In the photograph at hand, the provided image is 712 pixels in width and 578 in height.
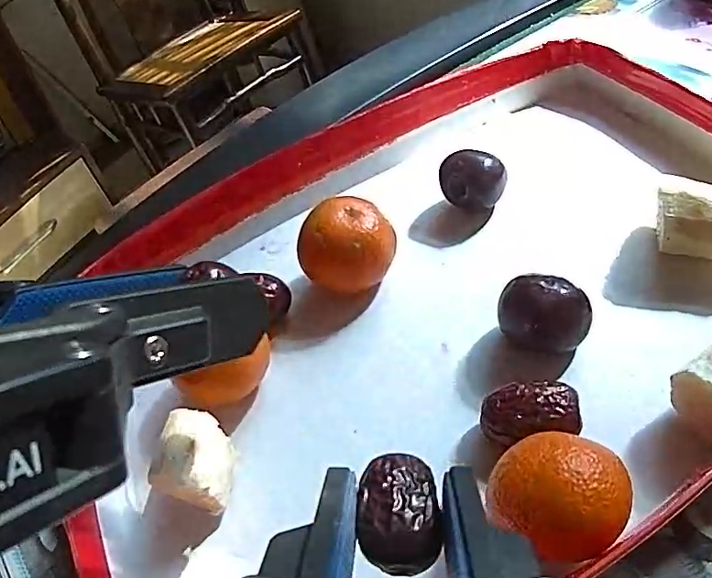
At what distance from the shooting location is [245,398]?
192 mm

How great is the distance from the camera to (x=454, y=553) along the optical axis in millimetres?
89

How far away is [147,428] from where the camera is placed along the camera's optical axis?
0.195 m

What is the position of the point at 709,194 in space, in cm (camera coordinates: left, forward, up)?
(-11.9, 16.3, 3.5)

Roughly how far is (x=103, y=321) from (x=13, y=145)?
1950 millimetres

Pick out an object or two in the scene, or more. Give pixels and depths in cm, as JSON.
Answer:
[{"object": "round orange tangerine", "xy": [560, 496], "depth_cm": 11.3}]

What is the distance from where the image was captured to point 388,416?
17.3 centimetres

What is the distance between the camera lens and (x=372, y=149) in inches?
10.05

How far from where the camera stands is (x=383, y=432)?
0.557 ft

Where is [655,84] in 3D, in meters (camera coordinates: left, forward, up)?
(-0.138, 0.226, 0.100)

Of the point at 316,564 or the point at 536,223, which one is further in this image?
the point at 536,223

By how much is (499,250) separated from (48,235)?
5.053 ft

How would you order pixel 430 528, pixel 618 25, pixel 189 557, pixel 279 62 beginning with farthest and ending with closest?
pixel 279 62, pixel 618 25, pixel 189 557, pixel 430 528

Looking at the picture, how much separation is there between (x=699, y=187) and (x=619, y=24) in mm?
232

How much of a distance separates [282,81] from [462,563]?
160.3 cm

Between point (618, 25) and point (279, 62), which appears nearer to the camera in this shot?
point (618, 25)

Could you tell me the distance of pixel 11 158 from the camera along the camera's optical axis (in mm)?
1578

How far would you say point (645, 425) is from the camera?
14.8 cm
